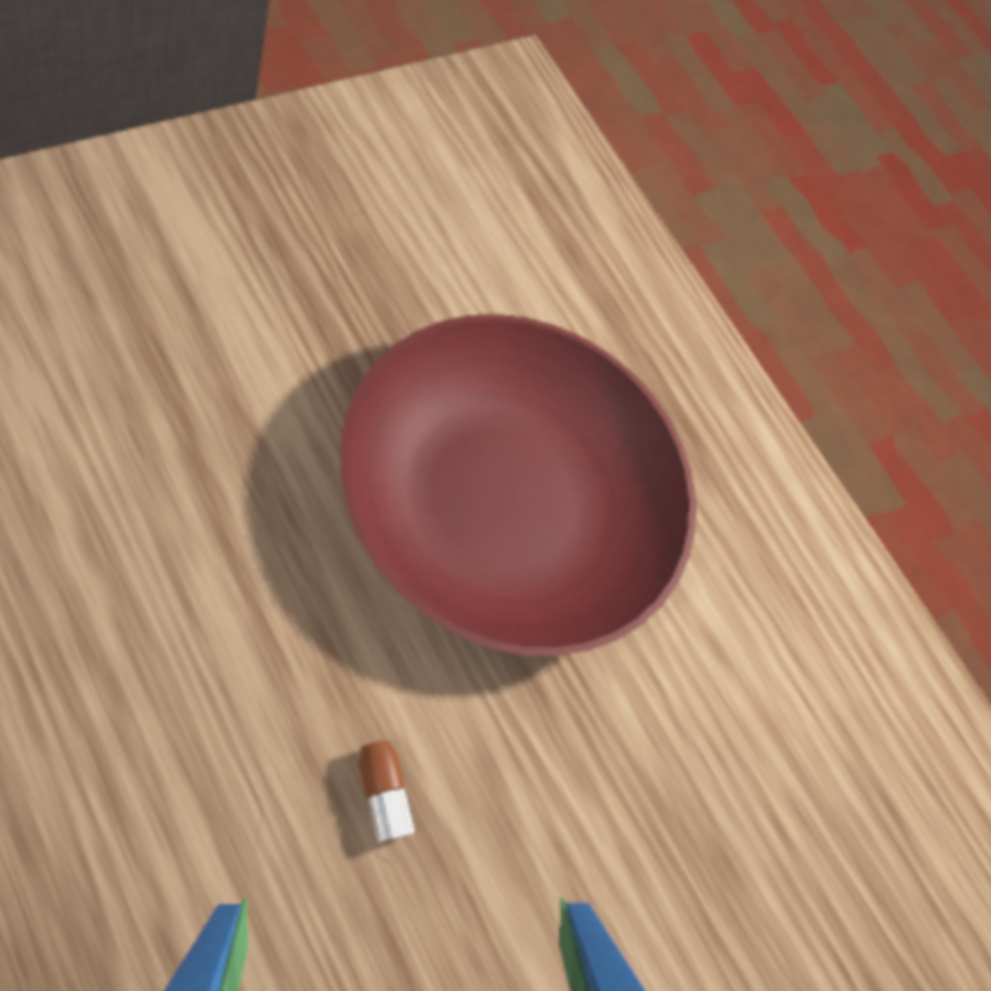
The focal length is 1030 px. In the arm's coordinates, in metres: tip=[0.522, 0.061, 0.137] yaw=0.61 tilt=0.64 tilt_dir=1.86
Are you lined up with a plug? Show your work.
Plug: at (385, 789)
Spot straight below the gripper: (252, 939)
Offset right in the image ≈ 0.041 m
Offset up in the image ≈ 0.047 m
Image right, in the arm's axes = (cos(yaw), sin(yaw)) = (cos(0.61), sin(0.61)) = (0.820, 0.573)
Image up, in the arm's axes = (-sin(yaw), cos(yaw)) = (-0.573, 0.820)
Move = offset right * image right + offset up * image up = 0.041 * (0.820, 0.573) + 0.047 * (-0.573, 0.820) = (0.007, 0.062) m
New position = tip + move = (0.522, 0.061) + (0.007, 0.062) = (0.529, 0.123) m
Length of the move = sqrt(0.007^2 + 0.062^2) = 0.062 m
Lined up (within 0.02 m)? 0.062 >= 0.02, so no
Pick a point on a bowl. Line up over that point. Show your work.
Bowl: at (518, 484)
Spot straight below the gripper: (252, 939)
Offset right in the image ≈ 0.099 m
Offset up in the image ≈ 0.172 m
Image right, in the arm's axes = (cos(yaw), sin(yaw)) = (cos(0.61), sin(0.61)) = (0.820, 0.573)
Image up, in the arm's axes = (-sin(yaw), cos(yaw)) = (-0.573, 0.820)
Move = offset right * image right + offset up * image up = 0.099 * (0.820, 0.573) + 0.172 * (-0.573, 0.820) = (-0.017, 0.198) m
New position = tip + move = (0.522, 0.061) + (-0.017, 0.198) = (0.505, 0.259) m
Length of the move = sqrt((-0.017)^2 + 0.198^2) = 0.199 m
Already lined up (within 0.02 m)? 0.199 >= 0.02, so no
